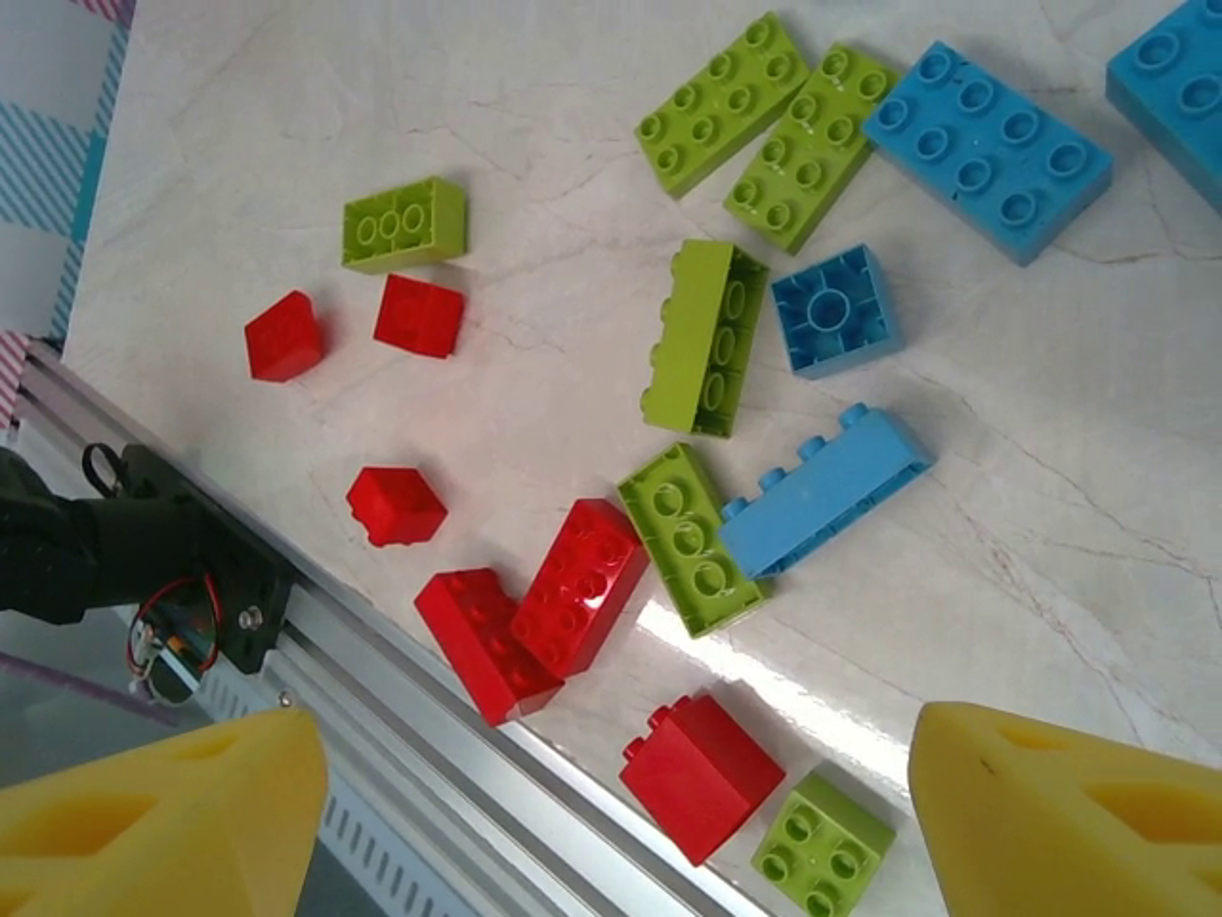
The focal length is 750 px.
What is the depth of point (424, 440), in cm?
36.1
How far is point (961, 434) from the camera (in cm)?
23.1
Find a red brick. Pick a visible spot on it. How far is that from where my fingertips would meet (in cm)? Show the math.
Where the fingertips would meet: pixel (614, 744), depth ≈ 9.3 cm
Red brick: pixel (697, 767), depth ≈ 24.0 cm
Forward = object depth - fingertip depth = 24.0 - 9.3 = 14.7 cm
Right of the fingertips ≈ 2.9 cm
Down from the fingertips ≈ 6.3 cm
Straight-line distance = √(forward² + right² + down²) = √(14.7² + 2.9² + 6.3²) = 16.3 cm
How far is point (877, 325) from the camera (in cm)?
23.1
